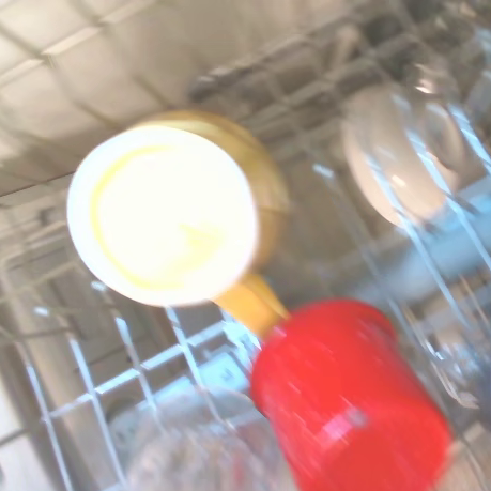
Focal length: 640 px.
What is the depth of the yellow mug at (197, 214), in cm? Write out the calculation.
Actual size ≈ 10.5 cm
Opposite edges: (72, 180), (279, 236)
Size in the image = √((279 - 72)² + (236 - 180)²) = 214 px
Depth = focal length · actual size / size in the image = 640 · 10.5 / 214 = 31.4 cm
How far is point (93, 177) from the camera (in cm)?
29.5
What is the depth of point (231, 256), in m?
0.302
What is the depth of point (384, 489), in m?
0.310
